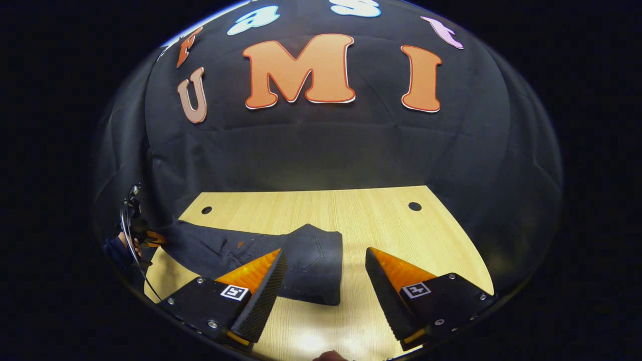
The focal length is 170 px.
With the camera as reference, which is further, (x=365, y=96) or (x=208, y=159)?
(x=208, y=159)

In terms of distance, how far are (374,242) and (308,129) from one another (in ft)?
1.469

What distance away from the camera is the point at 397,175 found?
61.6cm

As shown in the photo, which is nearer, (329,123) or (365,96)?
(365,96)

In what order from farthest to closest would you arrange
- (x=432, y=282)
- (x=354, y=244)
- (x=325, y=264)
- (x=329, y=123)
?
(x=329, y=123)
(x=354, y=244)
(x=325, y=264)
(x=432, y=282)

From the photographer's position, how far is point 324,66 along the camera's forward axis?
0.355 meters

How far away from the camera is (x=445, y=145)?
0.498 m

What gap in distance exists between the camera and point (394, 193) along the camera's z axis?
62.7cm

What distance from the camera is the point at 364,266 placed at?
343mm

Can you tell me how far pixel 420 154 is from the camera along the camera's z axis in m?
0.543

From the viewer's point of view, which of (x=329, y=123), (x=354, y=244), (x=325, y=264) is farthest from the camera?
(x=329, y=123)

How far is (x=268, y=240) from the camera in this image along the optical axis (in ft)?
1.385

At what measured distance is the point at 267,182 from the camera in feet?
2.170

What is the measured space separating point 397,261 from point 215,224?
58.9cm

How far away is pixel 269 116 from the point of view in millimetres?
480

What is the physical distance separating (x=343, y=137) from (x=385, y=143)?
0.151 m

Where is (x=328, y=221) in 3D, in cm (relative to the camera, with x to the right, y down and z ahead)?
(2.0, 13.5, 50.3)

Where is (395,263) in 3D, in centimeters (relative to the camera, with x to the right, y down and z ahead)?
(6.0, 7.4, 10.8)

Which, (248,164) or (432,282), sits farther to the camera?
(248,164)

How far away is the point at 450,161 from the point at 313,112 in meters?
0.615

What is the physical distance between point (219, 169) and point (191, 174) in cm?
28.3

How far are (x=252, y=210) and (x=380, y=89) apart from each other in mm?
647

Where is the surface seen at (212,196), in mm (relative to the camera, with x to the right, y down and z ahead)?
(-530, 67, 651)
